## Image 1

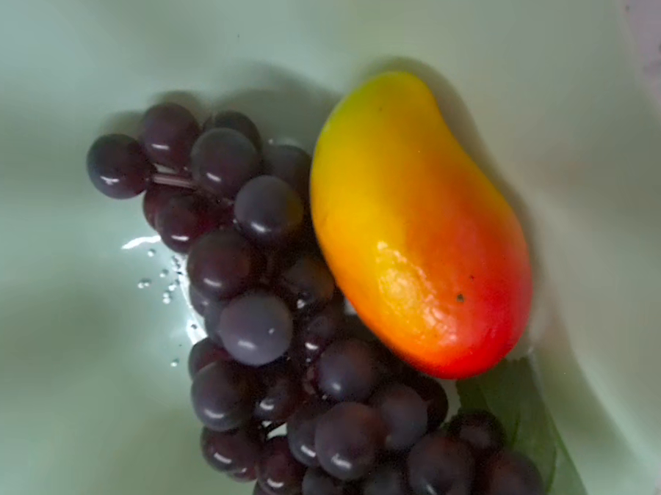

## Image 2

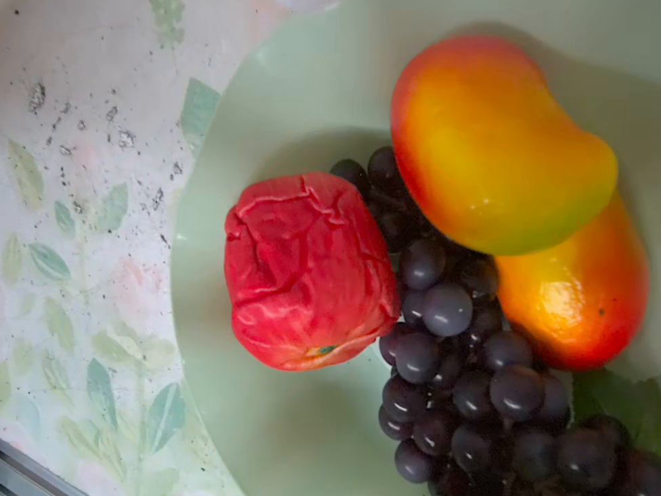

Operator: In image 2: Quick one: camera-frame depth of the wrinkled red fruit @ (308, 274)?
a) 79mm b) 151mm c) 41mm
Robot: b)
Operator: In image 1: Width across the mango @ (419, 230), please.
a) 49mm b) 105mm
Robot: a)
